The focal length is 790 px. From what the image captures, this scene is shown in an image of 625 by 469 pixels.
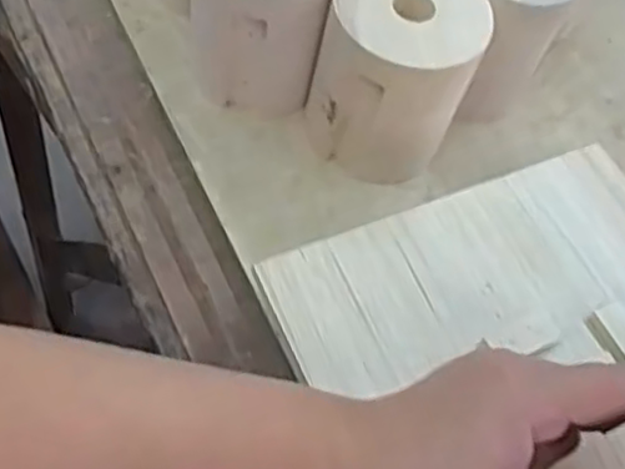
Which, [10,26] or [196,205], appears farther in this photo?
[10,26]

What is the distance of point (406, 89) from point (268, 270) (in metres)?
0.11

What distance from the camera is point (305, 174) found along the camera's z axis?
44.6 centimetres

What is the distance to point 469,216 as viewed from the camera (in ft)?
1.35

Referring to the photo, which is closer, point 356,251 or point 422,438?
point 422,438

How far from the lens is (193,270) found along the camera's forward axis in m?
0.42

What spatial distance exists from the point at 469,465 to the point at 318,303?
0.385 feet

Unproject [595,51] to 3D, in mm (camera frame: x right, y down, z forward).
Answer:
(186, -121, 516)

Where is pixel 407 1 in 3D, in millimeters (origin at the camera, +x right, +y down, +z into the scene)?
(47, -115, 381)

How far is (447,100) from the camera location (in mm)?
393

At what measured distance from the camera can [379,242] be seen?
40.0 centimetres

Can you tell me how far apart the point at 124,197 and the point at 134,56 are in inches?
3.76

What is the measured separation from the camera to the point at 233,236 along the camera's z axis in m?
0.42

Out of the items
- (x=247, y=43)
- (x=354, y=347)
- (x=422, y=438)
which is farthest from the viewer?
(x=247, y=43)

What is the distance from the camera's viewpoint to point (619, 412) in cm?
29.0

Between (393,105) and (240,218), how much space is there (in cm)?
10.4

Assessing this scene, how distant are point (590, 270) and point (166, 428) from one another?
0.23m

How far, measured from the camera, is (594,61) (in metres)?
0.51

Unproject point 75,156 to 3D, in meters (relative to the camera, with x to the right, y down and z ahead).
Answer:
(-0.146, -0.048, 0.479)

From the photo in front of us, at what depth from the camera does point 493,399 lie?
0.959ft

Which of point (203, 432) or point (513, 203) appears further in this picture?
point (513, 203)

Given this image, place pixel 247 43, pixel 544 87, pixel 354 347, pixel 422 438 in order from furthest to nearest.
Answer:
pixel 544 87 > pixel 247 43 > pixel 354 347 > pixel 422 438

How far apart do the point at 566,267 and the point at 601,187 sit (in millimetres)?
60
